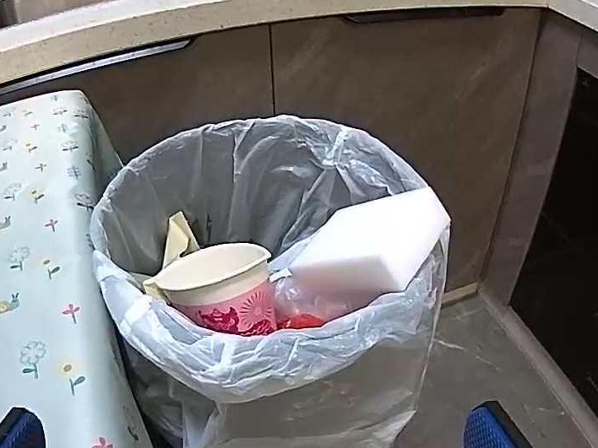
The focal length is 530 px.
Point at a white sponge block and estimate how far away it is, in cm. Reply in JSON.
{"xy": [367, 250], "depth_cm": 31.7}
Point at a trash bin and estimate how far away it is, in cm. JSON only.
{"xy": [292, 410], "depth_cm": 32.1}
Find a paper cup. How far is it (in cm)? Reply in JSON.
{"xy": [217, 284], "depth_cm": 34.0}
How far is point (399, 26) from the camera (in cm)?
69.1
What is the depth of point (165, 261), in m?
0.454
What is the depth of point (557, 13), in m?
0.706
